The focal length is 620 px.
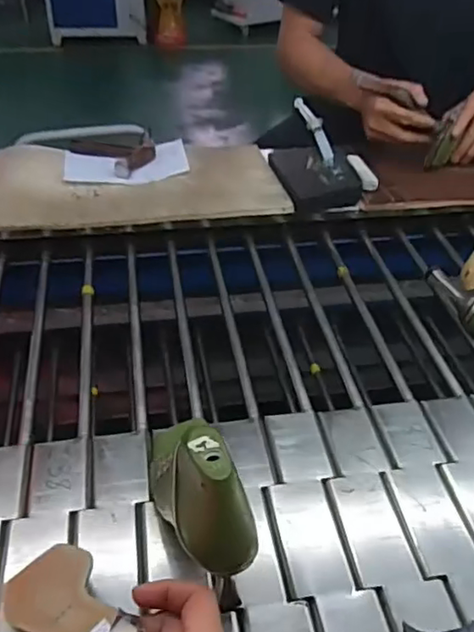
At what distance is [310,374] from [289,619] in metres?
0.597

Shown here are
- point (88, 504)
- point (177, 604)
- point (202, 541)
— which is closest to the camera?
point (177, 604)

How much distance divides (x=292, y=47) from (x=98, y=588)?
112.9 centimetres

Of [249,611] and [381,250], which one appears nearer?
[249,611]

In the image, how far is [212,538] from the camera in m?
0.444

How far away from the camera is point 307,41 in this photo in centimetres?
126.8

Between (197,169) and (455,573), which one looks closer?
(455,573)

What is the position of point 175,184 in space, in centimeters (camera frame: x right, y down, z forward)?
(-10.2, -21.1, 105.3)

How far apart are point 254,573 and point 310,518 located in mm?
87

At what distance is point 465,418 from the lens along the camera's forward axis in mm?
708

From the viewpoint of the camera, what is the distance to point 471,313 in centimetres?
80.8

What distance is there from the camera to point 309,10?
1368 mm

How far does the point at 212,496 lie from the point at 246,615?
0.147m

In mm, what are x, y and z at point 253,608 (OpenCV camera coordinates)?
(15, 259, 515)

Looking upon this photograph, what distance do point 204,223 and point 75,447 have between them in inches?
20.25

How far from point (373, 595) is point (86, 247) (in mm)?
700

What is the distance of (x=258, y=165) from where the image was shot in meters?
1.111

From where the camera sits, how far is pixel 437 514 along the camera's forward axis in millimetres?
597

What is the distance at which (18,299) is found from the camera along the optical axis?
45.23 inches

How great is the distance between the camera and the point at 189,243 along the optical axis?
100.3cm

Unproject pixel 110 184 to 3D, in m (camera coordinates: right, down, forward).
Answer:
(-0.209, -0.211, 1.055)

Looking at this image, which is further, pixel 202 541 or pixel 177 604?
pixel 202 541

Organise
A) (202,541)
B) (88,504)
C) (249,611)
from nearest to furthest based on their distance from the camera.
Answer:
(202,541), (249,611), (88,504)
